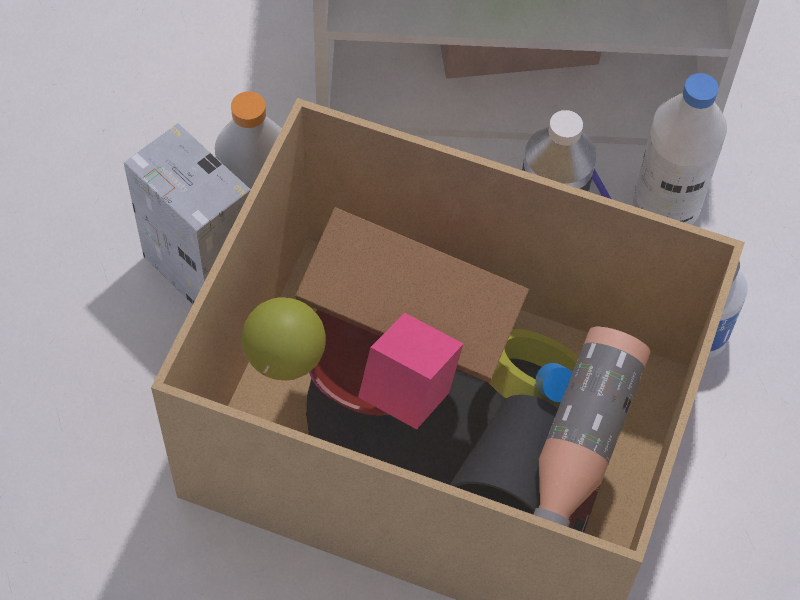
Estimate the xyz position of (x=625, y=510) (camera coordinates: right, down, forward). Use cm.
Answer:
(20.2, 18.9, 149.3)

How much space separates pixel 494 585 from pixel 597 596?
3.94 inches

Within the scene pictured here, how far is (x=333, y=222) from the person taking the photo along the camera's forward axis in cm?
139.1

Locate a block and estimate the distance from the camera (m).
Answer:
[410,370], 1.312 m

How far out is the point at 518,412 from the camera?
142.3 centimetres

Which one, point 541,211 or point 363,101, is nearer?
point 541,211

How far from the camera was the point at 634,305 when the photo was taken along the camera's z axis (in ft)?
4.959

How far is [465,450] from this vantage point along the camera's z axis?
1.514 m

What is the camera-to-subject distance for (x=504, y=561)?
133.7 centimetres

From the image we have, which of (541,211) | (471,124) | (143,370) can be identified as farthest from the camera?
(471,124)

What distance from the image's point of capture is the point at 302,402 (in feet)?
5.048

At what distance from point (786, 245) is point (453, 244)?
0.346 m

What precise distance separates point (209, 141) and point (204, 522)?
16.19 inches

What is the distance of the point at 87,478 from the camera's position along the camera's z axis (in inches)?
59.03

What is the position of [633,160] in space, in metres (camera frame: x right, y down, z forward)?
(0.236, -0.141, 1.684)

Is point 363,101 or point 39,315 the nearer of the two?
point 39,315

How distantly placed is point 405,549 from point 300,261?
0.344 metres

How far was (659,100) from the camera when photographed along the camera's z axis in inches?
67.23
